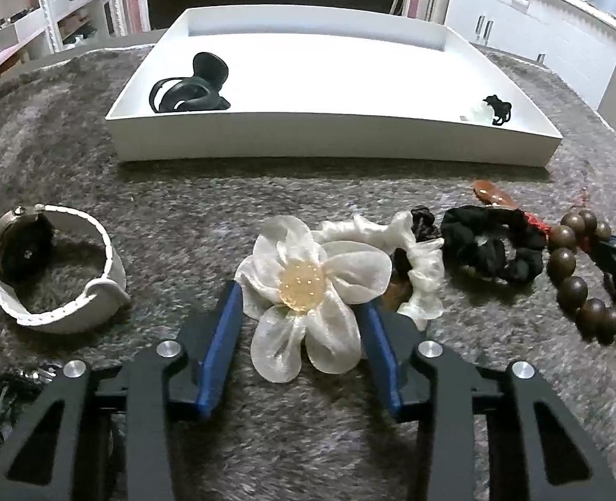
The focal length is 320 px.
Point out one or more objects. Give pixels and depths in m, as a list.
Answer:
- white tray (330, 137): 0.176 m
- flower scrunchie (315, 290): 0.118 m

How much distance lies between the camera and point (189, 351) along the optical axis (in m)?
0.082

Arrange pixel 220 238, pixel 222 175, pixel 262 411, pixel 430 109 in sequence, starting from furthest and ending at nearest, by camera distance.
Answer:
pixel 430 109
pixel 222 175
pixel 220 238
pixel 262 411

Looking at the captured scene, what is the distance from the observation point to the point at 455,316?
0.452 ft

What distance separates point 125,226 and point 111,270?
4.3cm

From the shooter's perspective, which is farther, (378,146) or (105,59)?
(105,59)

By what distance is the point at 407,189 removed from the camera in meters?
0.182

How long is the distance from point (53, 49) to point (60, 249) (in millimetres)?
1608

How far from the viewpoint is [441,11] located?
1.201m

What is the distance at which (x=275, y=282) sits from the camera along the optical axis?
12.5cm

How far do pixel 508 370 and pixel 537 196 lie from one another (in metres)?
0.180

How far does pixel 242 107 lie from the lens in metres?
0.214

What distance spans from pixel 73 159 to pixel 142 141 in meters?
0.066

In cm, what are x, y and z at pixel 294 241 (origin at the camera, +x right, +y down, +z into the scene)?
(-0.5, -0.3, 12.7)

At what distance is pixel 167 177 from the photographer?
0.563 ft

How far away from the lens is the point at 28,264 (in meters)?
0.118

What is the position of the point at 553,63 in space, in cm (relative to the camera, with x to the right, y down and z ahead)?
(84.7, -59.0, 72.0)

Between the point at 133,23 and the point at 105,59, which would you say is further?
the point at 133,23
